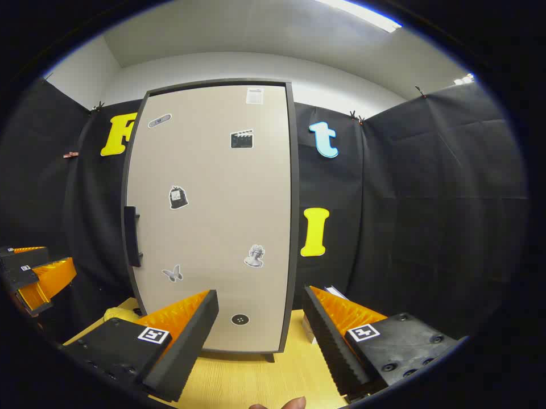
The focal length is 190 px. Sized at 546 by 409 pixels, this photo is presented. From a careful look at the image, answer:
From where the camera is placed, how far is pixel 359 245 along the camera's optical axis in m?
0.899

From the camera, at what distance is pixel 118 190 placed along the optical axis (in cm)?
64.9

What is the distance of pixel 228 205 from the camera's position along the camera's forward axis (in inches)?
12.22

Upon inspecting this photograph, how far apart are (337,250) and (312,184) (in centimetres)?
43.3

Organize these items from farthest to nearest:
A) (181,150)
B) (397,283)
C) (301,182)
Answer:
(301,182) > (397,283) > (181,150)

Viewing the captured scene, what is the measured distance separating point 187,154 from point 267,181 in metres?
0.160

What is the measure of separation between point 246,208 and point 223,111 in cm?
22.5

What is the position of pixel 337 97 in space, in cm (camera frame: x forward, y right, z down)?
(99.1, 45.9, -82.4)

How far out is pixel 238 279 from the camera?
1.025ft

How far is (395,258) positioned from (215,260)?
76.7cm

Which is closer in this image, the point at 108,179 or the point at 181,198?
the point at 181,198

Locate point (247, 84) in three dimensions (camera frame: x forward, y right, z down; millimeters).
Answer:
(320, -50, -305)

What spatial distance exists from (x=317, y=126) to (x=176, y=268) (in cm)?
98.5

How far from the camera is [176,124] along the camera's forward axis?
0.968 ft

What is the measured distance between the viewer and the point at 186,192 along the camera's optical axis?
300 millimetres

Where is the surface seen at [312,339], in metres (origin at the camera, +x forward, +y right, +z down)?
(0.455, 0.153, 0.531)

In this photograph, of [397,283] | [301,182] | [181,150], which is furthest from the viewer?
[301,182]

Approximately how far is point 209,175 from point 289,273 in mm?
255

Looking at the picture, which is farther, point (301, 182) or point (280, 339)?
point (301, 182)

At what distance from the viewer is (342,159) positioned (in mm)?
929

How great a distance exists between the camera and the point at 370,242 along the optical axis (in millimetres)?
826

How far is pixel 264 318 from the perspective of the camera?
318 millimetres

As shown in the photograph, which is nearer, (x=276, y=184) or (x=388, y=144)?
(x=276, y=184)
